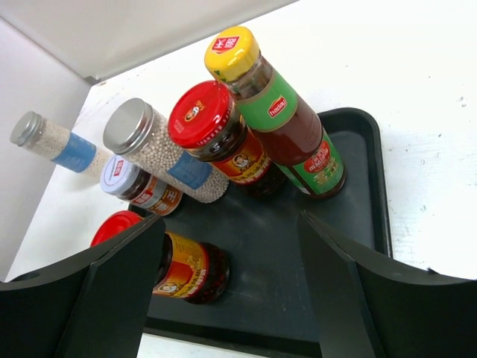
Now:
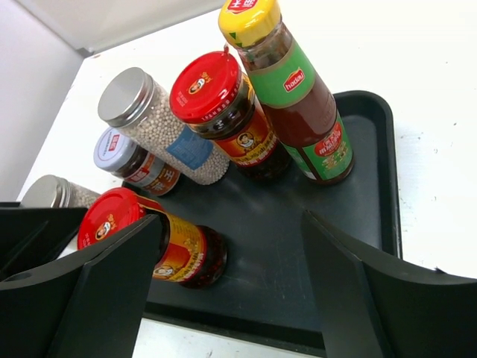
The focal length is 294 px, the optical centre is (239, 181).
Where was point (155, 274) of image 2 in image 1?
[159, 291]
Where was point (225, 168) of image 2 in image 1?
[225, 187]
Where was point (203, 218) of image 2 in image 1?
[205, 235]
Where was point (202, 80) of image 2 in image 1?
[196, 108]
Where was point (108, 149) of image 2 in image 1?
[113, 174]
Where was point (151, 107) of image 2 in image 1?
[152, 133]
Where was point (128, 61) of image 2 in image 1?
[132, 87]
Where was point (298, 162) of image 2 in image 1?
[291, 179]
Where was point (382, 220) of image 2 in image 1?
[375, 230]
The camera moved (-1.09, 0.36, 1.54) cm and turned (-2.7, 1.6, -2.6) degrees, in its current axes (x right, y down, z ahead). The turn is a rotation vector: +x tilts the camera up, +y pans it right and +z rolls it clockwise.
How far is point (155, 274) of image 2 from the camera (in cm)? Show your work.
Match in image 1: (159, 291)
Lens distortion: small
Without the rotation = (159, 291) rotated by (2.7, -1.6, 2.6) degrees = (147, 272)
Shift in x = 147 - 155 = -8 px, too small to triangulate
Depth ≈ 23.8 cm
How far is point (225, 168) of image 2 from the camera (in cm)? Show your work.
Match in image 1: (225, 187)
Lens distortion: small
Without the rotation = (225, 187) rotated by (2.7, -1.6, 2.6) degrees = (217, 172)
Shift in x = 217 - 225 = -8 px, too small to triangulate
Depth ≈ 35.5 cm
